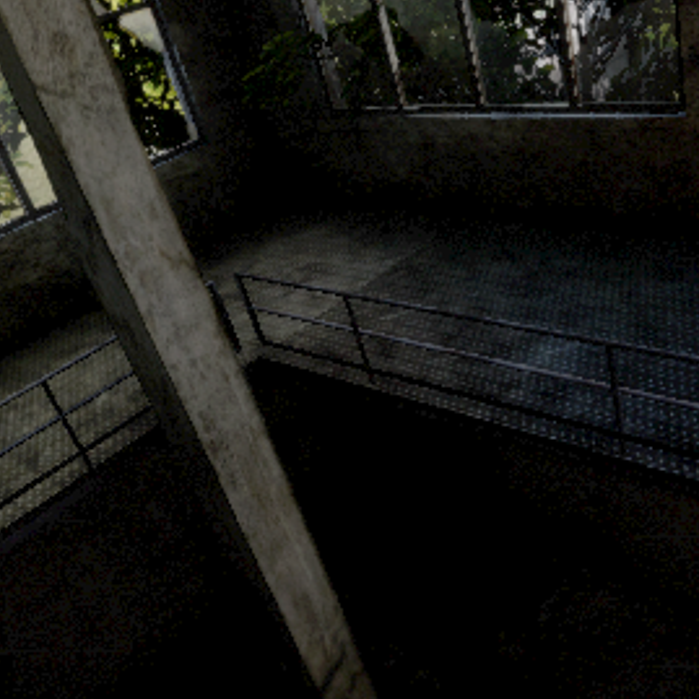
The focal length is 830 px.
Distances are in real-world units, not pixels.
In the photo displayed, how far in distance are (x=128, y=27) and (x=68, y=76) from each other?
15.1 metres

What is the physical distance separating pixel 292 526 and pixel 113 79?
10.4ft

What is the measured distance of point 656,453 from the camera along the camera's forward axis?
4.04 meters

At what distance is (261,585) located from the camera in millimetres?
6128

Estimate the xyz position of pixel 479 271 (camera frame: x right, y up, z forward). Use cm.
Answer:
(106, 61, 648)

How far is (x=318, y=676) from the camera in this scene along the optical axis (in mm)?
6532

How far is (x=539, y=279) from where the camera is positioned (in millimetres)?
6079

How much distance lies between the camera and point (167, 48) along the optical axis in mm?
8219

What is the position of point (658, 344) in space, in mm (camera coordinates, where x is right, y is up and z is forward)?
(1909, 29, 4877)

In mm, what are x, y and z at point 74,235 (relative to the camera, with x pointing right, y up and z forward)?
(-1537, 647, 5071)

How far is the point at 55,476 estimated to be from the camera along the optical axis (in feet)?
18.3

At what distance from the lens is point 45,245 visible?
770 centimetres

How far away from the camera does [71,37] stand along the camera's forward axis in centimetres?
451

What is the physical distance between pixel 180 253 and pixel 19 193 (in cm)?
310

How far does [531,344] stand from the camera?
531 centimetres
